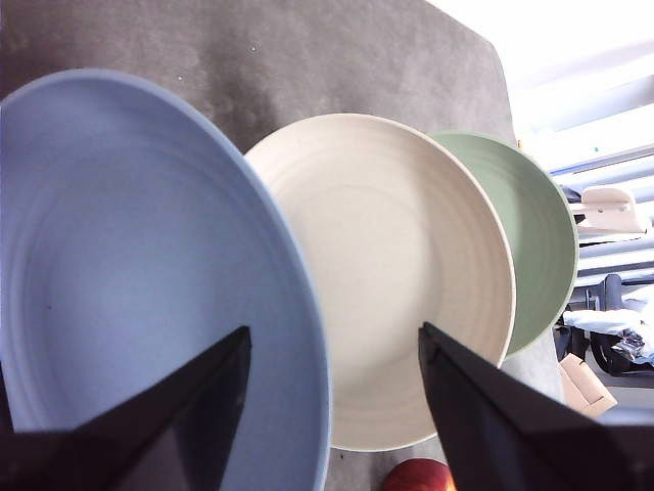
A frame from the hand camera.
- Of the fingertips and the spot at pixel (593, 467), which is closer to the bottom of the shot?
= The spot at pixel (593, 467)
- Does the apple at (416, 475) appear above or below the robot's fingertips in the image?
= Below
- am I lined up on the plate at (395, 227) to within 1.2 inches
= No
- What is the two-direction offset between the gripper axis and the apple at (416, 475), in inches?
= right by 3, down by 11
